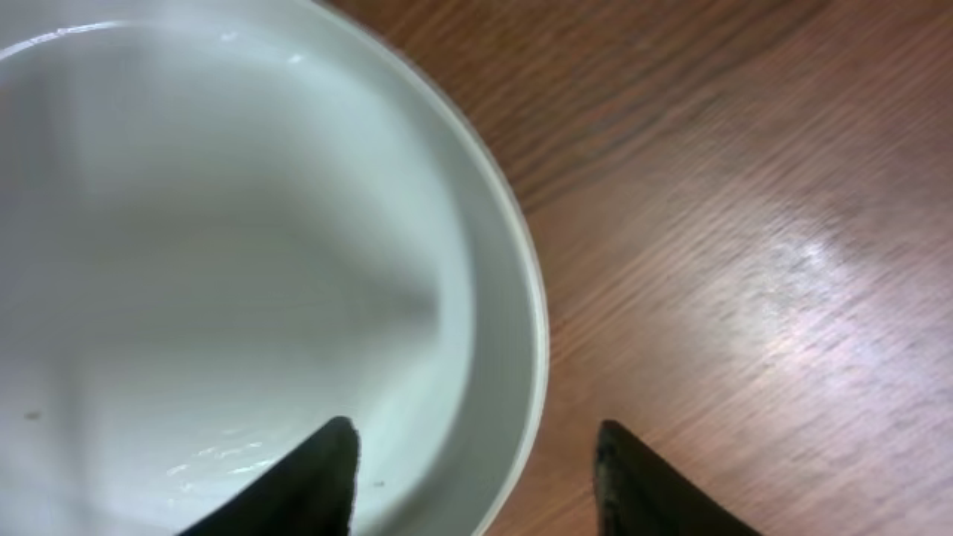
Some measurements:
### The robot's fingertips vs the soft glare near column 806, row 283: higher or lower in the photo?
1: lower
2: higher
1

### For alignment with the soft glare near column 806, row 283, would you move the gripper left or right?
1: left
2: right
2

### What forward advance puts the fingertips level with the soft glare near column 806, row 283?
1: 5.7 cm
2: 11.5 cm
1

